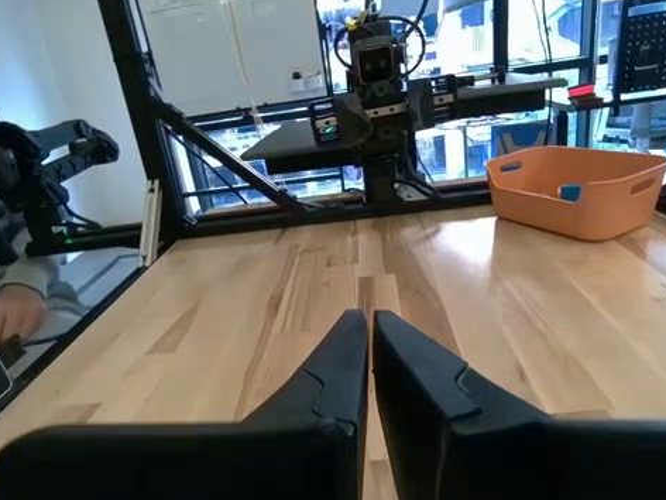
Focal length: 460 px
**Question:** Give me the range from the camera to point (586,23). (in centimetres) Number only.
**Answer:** 336.2

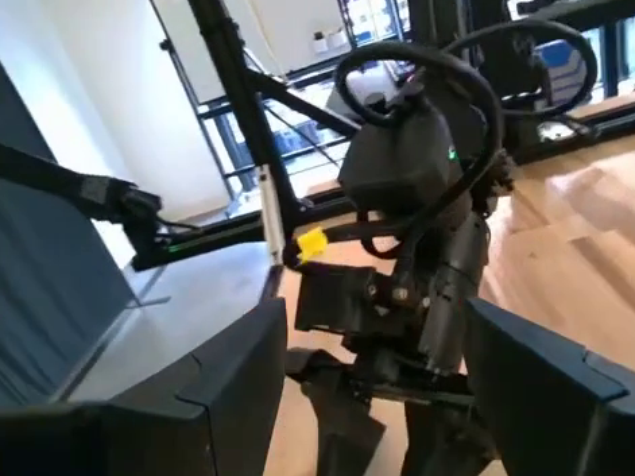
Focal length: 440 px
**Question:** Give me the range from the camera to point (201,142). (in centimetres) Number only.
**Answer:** 340.3

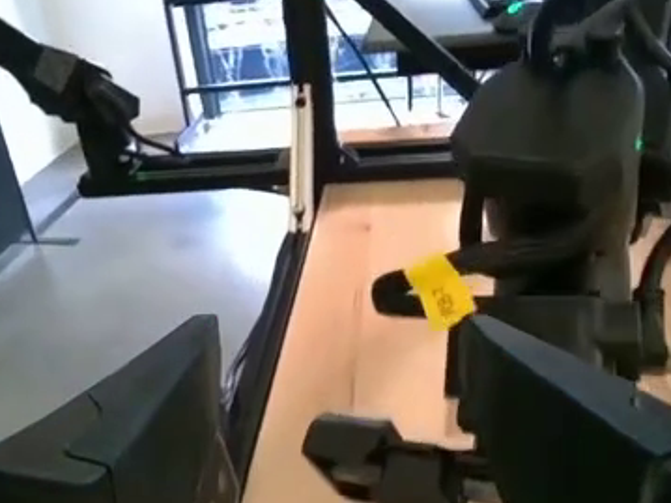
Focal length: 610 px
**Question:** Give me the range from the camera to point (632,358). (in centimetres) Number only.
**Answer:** 18.7

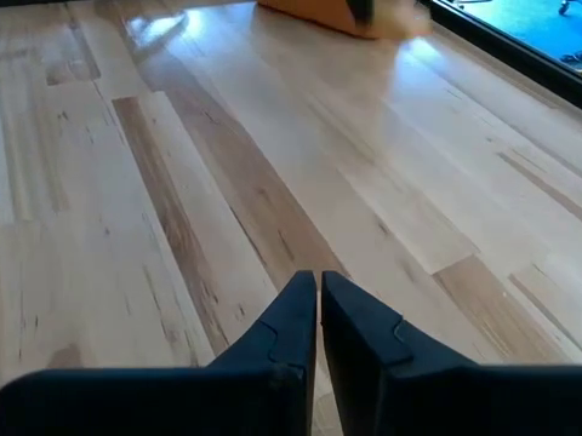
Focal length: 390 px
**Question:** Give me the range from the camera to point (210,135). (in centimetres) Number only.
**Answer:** 30.4

